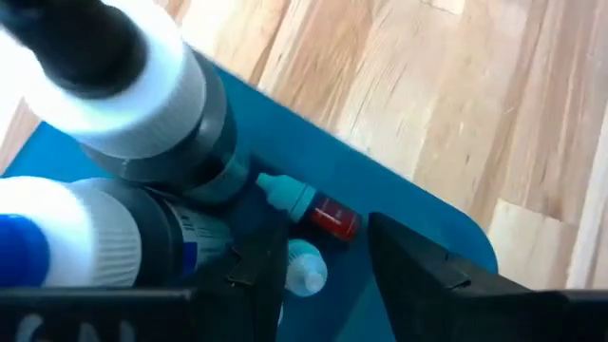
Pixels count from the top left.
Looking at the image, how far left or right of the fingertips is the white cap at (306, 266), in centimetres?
1.0 centimetres left
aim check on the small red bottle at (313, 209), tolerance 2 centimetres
Yes
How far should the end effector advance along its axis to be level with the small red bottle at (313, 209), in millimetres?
Approx. 15 millimetres
